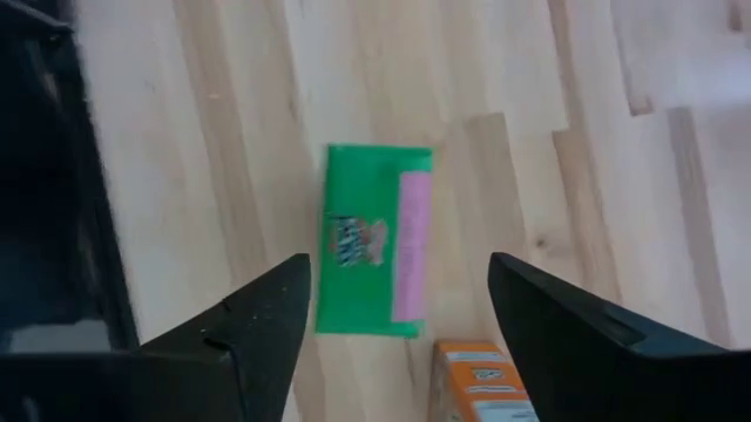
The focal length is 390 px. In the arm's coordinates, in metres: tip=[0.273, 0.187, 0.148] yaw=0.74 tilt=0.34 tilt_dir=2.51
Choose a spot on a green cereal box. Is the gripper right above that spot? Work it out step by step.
Green cereal box: at (376, 272)
Going straight down, the gripper lands at: (406, 259)
Offset right in the picture ≈ -0.011 m
Offset up in the picture ≈ -0.005 m
Picture right, in the arm's axes = (cos(yaw), sin(yaw)) = (cos(0.74), sin(0.74)) = (0.738, 0.674)
Picture up, in the arm's axes = (-sin(yaw), cos(yaw)) = (-0.674, 0.738)
Move = offset right * picture right + offset up * picture up = -0.011 * (0.738, 0.674) + (-0.005) * (-0.674, 0.738) = (-0.005, -0.011) m
Goal = tip + move = (0.273, 0.187) + (-0.005, -0.011) = (0.268, 0.176) m
Distance to move = sqrt((-0.005)^2 + (-0.011)^2) = 0.012 m
Lined up (within 0.02 m)? 0.012 < 0.02, so yes
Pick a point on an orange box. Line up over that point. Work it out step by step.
Orange box: at (486, 381)
Going straight down, the gripper lands at: (406, 259)
Offset right in the picture ≈ 0.045 m
Offset up in the picture ≈ -0.077 m
Picture right, in the arm's axes = (cos(yaw), sin(yaw)) = (cos(0.74), sin(0.74)) = (0.738, 0.674)
Picture up, in the arm's axes = (-sin(yaw), cos(yaw)) = (-0.674, 0.738)
Move = offset right * picture right + offset up * picture up = 0.045 * (0.738, 0.674) + (-0.077) * (-0.674, 0.738) = (0.085, -0.026) m
Goal = tip + move = (0.273, 0.187) + (0.085, -0.026) = (0.358, 0.161) m
Distance to move = sqrt(0.085^2 + (-0.026)^2) = 0.089 m
Already lined up (within 0.02 m)? 0.089 >= 0.02, so no
